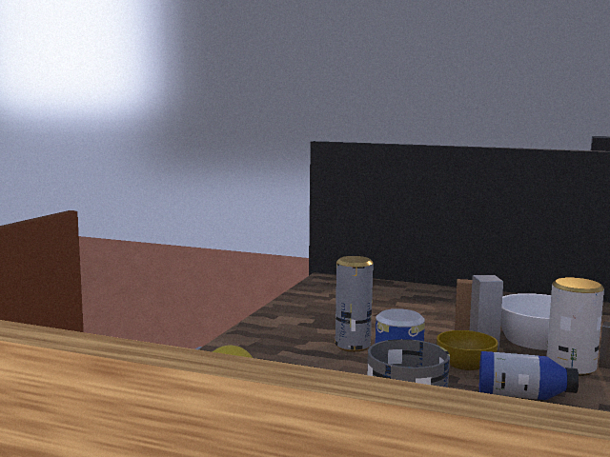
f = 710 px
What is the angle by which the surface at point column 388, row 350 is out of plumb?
0°
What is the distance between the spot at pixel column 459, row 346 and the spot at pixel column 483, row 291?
8.6 centimeters
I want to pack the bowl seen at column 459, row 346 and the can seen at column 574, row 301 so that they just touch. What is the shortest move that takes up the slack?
7.0 centimeters
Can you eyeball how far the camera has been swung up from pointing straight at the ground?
79°
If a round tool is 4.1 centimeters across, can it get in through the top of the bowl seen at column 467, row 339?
yes
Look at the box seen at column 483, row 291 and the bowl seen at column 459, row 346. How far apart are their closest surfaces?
1.1 centimeters
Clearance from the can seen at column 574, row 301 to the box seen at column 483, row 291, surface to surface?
7.0 centimeters
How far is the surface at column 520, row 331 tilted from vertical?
19°
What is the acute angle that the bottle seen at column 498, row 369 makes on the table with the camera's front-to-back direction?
78°
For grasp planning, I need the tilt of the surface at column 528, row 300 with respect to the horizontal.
82°
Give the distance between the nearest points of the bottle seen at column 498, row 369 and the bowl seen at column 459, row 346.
2.9 centimeters
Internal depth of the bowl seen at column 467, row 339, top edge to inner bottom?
3.1 centimeters
